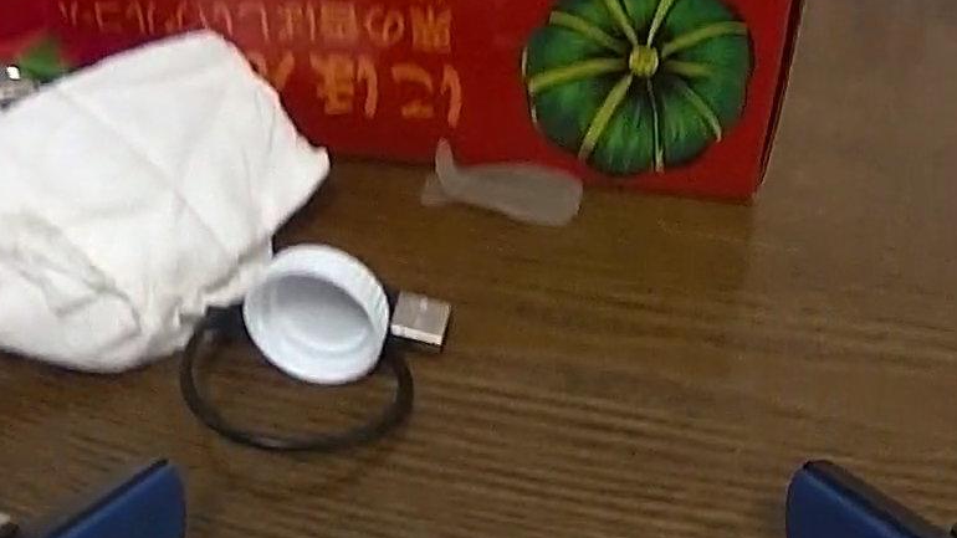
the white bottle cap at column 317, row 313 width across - 30 mm
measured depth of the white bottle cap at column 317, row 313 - 191 mm
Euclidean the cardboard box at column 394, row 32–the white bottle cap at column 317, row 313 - 84 mm
